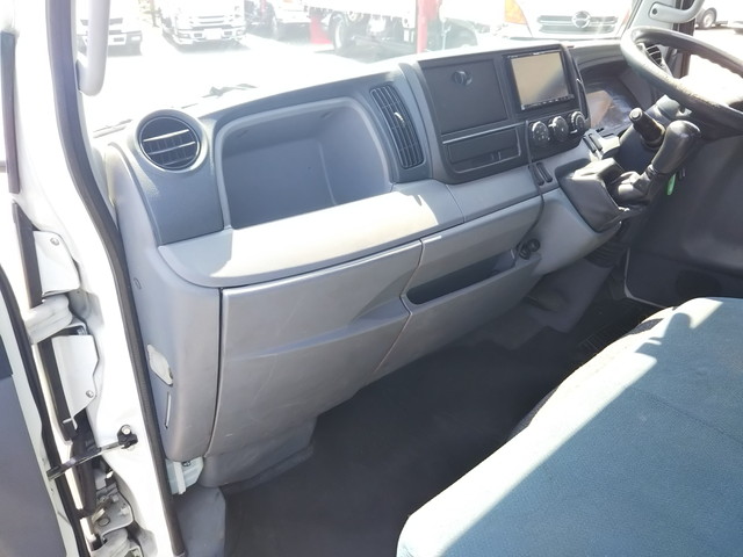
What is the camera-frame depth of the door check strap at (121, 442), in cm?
78.6
